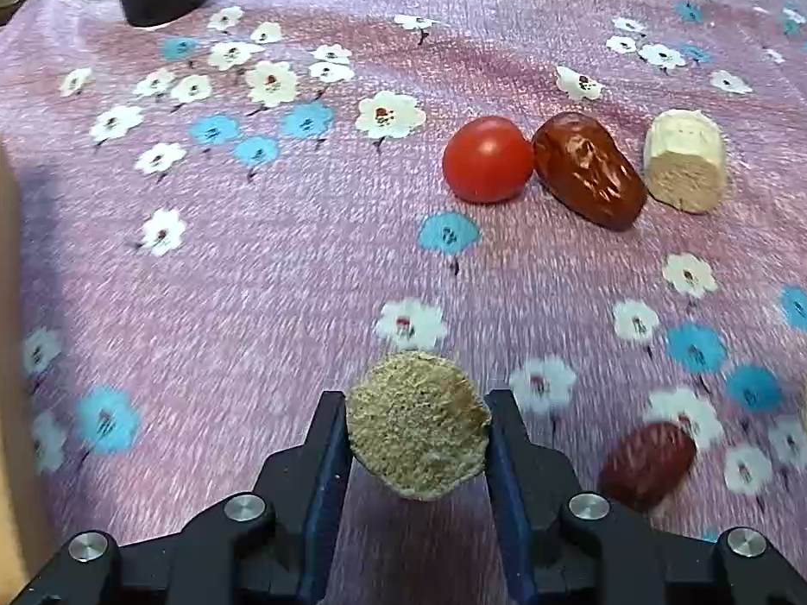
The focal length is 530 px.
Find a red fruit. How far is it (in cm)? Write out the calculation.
Location: (486, 164)
Edges: (455, 194), (520, 130)
Apparent size = √((520 - 455)² + (194 - 130)²) = 91 px
Physical size ≈ 3.2 cm
Distance = focal length × physical size / apparent size = 530 × 3.2 / 91 = 18.6 cm
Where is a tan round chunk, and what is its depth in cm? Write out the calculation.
Location: (414, 413)
Edges: (378, 363), (455, 486)
Apparent size = √((455 - 378)² + (486 - 363)²) = 145 px
Physical size ≈ 3.1 cm
Distance = focal length × physical size / apparent size = 530 × 3.1 / 145 = 11.3 cm
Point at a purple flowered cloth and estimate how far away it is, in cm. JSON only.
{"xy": [256, 230], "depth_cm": 18.4}
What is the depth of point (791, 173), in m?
0.211
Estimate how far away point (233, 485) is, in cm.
13.4
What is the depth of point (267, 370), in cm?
15.5
